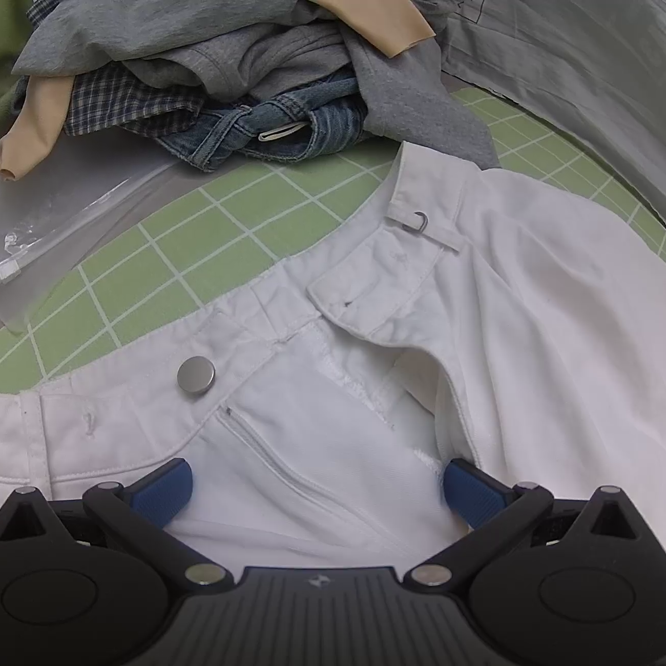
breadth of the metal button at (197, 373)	16 millimetres
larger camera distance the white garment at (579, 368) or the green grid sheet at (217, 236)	The green grid sheet
